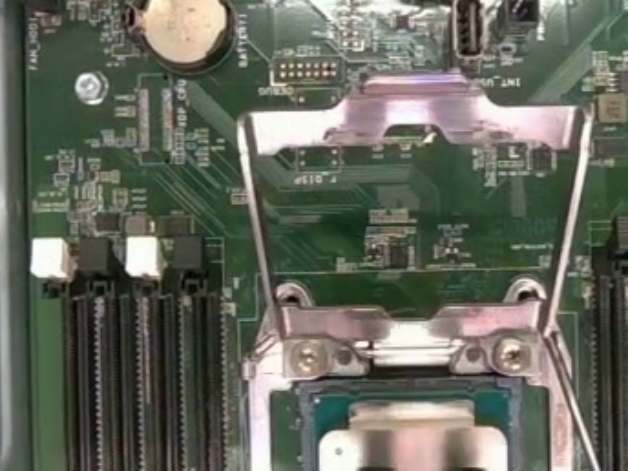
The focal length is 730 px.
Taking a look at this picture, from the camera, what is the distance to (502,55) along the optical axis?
16.8 centimetres

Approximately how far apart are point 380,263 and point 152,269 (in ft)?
0.169

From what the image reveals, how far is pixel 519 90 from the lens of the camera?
167 millimetres

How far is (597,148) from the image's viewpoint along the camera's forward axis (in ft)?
0.541

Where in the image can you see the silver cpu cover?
(411, 112)

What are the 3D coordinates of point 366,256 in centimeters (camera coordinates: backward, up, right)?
(-17.1, -0.5, 1.3)

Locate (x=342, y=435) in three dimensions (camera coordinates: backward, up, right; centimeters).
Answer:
(-16.4, -4.5, 0.7)

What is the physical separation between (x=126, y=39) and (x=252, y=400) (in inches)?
3.57

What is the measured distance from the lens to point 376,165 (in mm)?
171

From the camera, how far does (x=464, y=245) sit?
16.9 cm

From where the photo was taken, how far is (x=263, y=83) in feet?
0.568

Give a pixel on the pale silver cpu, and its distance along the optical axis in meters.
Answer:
[411,453], 0.162 meters

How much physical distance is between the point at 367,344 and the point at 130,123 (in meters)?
0.077

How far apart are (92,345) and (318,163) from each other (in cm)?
6.8

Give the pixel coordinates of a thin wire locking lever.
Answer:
[586,453]

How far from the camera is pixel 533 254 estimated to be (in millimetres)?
167

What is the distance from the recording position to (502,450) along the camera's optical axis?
0.160 m
